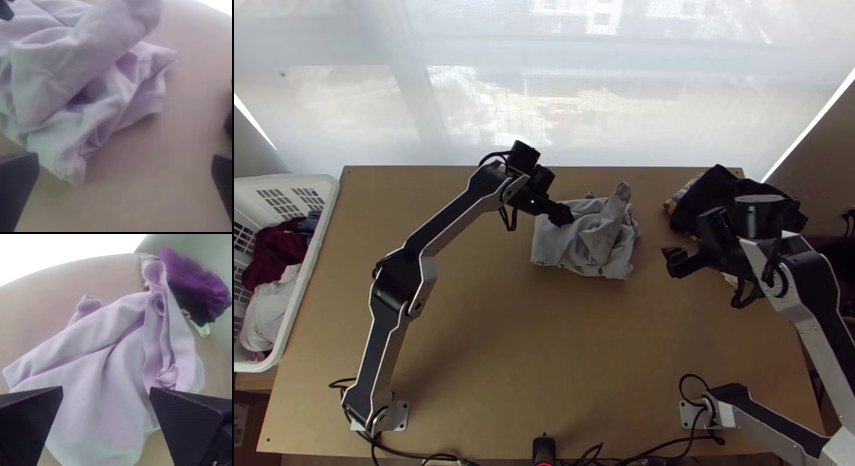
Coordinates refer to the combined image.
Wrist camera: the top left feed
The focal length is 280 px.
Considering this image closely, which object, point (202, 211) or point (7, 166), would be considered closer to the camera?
point (7, 166)

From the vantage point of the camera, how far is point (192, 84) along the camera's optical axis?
0.388 metres

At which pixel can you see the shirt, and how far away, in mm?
(61, 65), 281 mm

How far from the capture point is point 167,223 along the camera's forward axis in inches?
12.23

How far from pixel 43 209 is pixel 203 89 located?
266 mm

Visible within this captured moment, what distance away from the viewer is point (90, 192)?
32.4cm

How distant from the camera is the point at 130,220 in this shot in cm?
31.1

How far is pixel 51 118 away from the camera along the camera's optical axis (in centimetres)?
29.7

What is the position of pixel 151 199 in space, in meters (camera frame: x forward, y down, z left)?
(0.322, 0.100, -0.041)

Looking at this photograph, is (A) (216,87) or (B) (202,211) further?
(A) (216,87)

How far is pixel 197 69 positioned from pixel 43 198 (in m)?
0.278

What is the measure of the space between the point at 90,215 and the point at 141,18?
0.745 ft

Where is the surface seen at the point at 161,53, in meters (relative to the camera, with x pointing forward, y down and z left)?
(0.371, -0.084, -0.062)

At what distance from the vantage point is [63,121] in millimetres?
292

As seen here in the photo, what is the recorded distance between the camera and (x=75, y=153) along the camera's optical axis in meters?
0.275

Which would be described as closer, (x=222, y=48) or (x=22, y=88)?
(x=22, y=88)

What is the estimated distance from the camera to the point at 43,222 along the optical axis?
0.306m

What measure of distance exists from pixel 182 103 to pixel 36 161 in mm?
296
